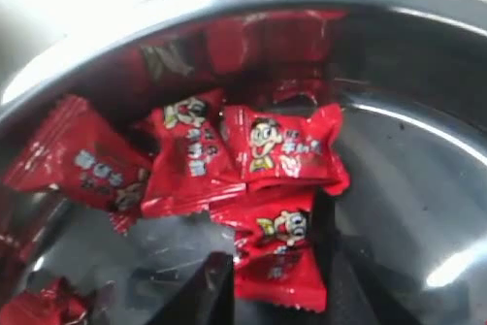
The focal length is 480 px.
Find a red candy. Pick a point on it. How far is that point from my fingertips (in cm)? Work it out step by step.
Where the fingertips would meet: pixel (284, 284), depth ≈ 12.0 cm
Red candy: pixel (278, 149), depth ≈ 13.2 cm
Forward = object depth - fingertip depth = 13.2 - 12.0 = 1.2 cm
Right of the fingertips ≈ -0.2 cm
Down from the fingertips ≈ -3.4 cm
Total distance = √(forward² + right² + down²) = √(1.2² + (-0.2)² + (-3.4)²) = 3.6 cm
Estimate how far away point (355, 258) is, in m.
0.114
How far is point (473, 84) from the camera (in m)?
0.127
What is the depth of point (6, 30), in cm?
15.2
